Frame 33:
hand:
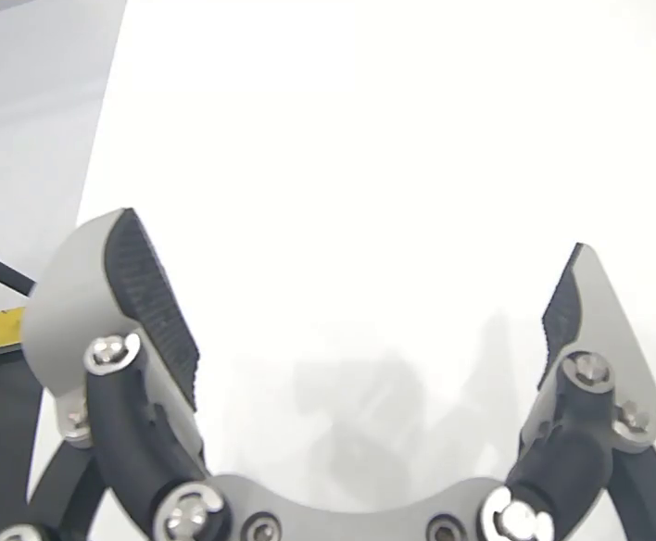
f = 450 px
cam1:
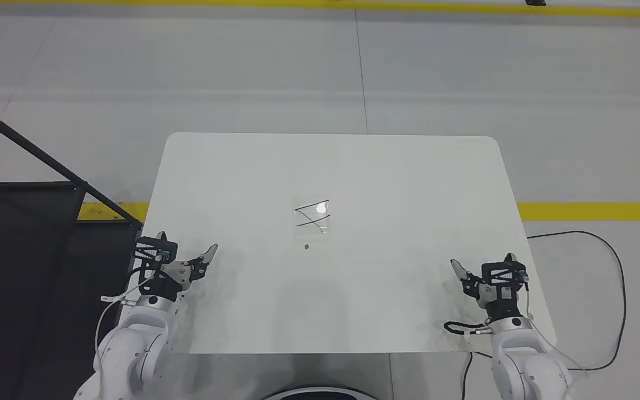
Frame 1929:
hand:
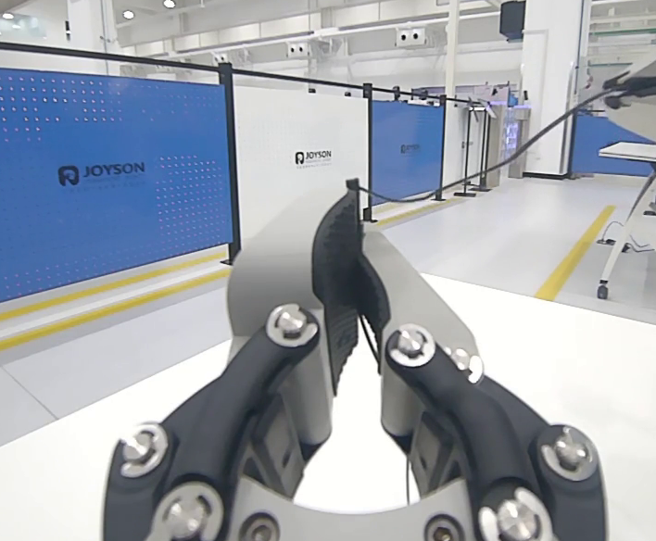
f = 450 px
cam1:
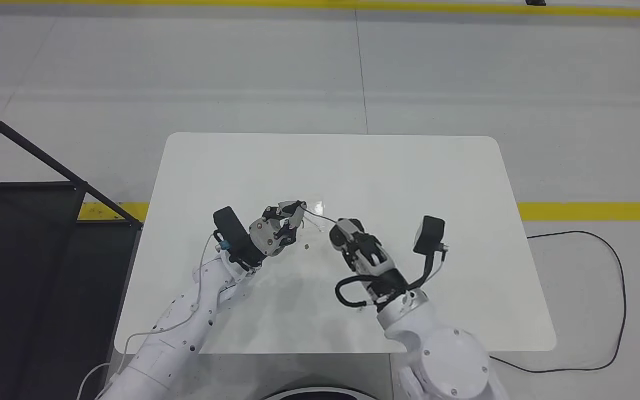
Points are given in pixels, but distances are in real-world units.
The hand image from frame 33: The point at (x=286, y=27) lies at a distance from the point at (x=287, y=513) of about 12.2 inches.
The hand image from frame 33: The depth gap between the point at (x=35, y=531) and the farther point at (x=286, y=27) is 8.9 inches.
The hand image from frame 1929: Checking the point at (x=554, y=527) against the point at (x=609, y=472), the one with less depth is the point at (x=554, y=527).
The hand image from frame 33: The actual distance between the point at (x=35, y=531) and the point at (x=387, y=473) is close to 4.9 inches.
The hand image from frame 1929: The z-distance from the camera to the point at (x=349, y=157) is 129.9 inches.
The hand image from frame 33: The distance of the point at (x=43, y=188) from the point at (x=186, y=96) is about 42.7 inches.
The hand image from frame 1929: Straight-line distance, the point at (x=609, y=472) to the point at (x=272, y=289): 14.2 inches.
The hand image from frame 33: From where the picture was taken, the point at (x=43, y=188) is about 45.1 inches away.
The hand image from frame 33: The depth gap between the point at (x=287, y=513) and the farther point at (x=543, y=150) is 6.1 inches.
